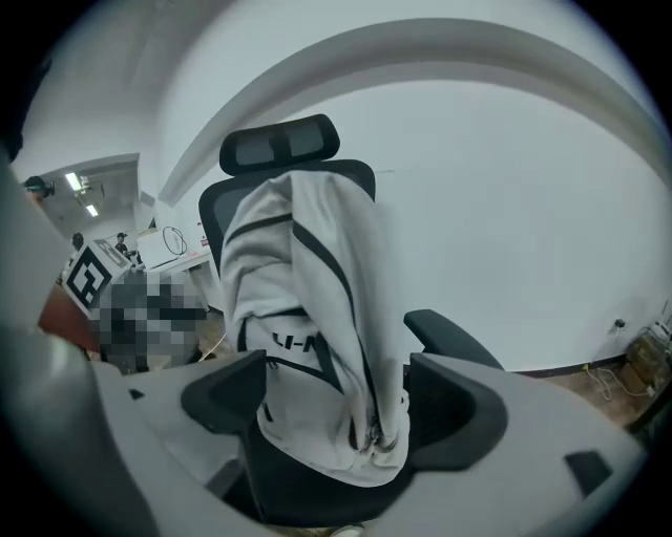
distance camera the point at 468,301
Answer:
488 millimetres.
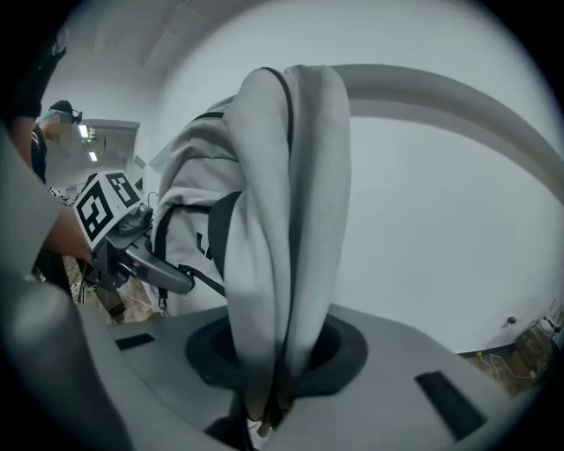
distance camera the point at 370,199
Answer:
465 millimetres.
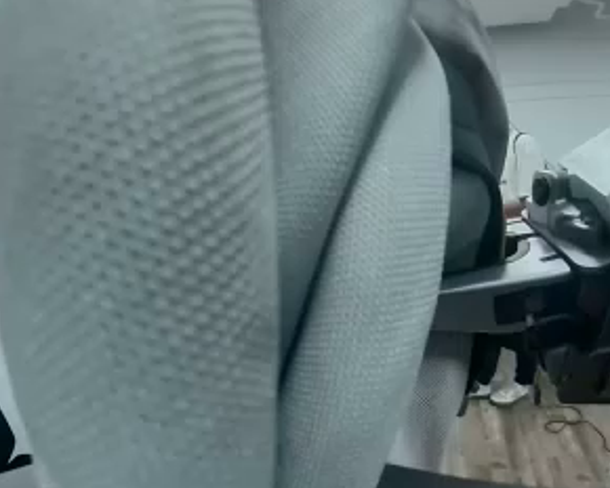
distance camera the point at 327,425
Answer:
56 millimetres.
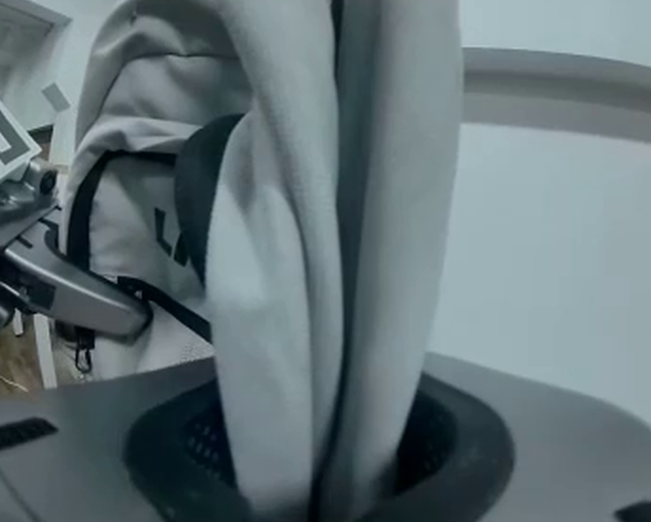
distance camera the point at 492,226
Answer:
700 millimetres.
